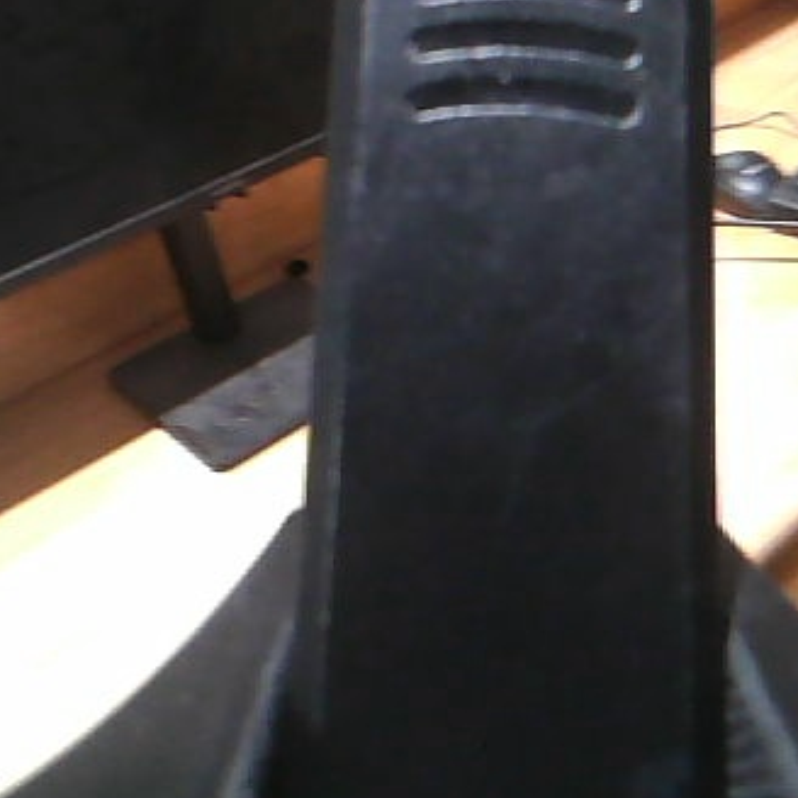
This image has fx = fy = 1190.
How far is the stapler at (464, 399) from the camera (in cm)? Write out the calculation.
True size ≈ 3.0 cm
Opposite edges: (313, 398), (710, 401)
Apparent size = √((710 - 313)² + (401 - 398)²) = 397 px
Depth = focal length · true size / apparent size = 1190 · 3.0 / 397 = 9.0 cm
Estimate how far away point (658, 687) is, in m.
0.081
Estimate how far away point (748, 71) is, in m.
1.198
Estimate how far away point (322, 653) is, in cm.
7.9
